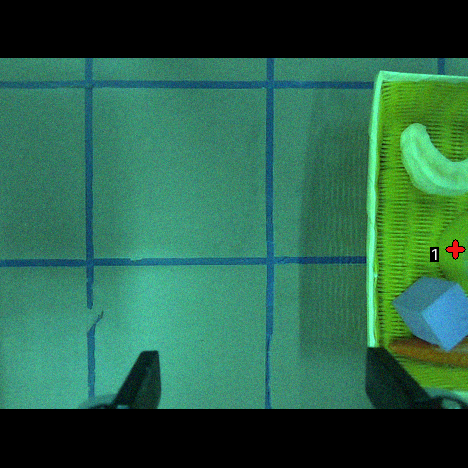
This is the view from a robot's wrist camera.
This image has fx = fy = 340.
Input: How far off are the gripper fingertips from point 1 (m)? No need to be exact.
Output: approximately 0.38 metres
